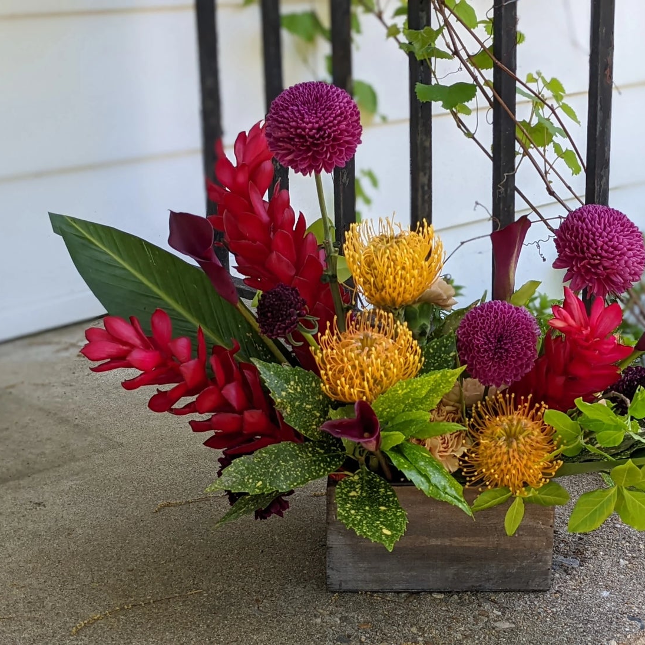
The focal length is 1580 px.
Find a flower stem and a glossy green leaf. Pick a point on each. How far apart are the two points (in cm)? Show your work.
Flower stem: pixel (331, 257), depth: about 133.7 cm
Glossy green leaf: pixel (154, 284), depth: about 135.5 cm
Difference in the image plane: about 15.4 cm
Depth difference = 135.5 - 133.7 = 1.8 cm
Straight-line distance = sqrt(difference in the image plane^2 + depth difference^2) = sqrt(15.4^2 + 1.8^2) = 15.5 cm
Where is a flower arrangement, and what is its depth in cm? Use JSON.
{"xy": [396, 352], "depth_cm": 124.8}
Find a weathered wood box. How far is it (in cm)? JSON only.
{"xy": [443, 550], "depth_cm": 133.5}
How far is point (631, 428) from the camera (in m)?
1.28
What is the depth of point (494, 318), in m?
1.26
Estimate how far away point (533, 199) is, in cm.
166.1
